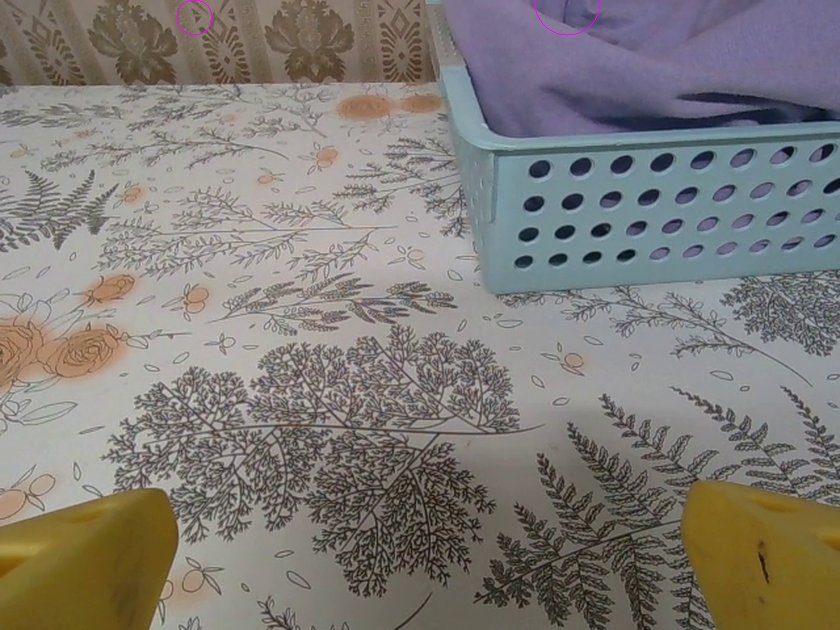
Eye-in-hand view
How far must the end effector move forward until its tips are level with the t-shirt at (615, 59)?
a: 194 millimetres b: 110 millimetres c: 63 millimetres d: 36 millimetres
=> b: 110 millimetres
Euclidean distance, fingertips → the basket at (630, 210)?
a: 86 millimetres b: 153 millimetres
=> b: 153 millimetres
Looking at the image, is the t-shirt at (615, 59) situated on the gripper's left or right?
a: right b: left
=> a: right
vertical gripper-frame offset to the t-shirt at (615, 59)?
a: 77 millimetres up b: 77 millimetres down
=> a: 77 millimetres up
